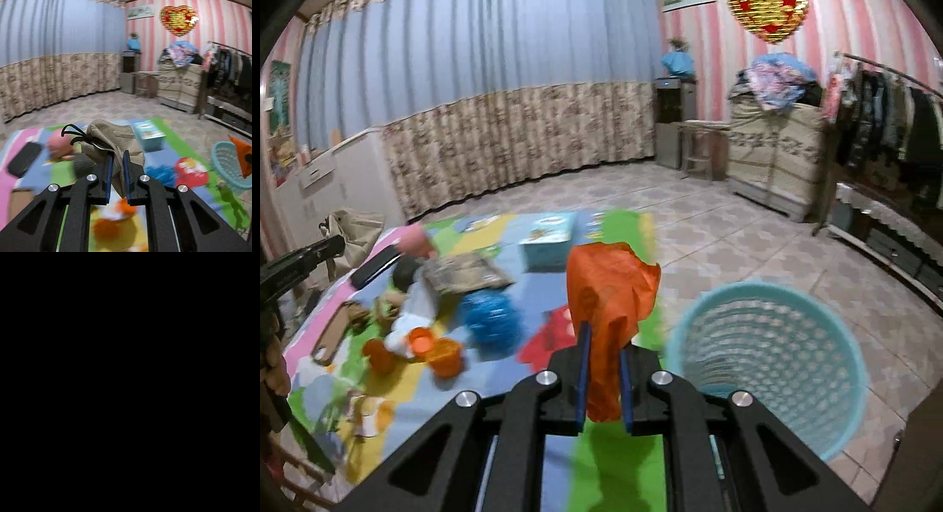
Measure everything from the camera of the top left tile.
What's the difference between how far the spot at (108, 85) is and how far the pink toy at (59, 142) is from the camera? Around 257 cm, I think.
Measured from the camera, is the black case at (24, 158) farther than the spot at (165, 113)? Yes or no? No
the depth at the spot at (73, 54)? About 197 cm.
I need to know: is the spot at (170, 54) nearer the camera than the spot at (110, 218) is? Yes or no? No
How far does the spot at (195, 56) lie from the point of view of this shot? Around 170 cm.
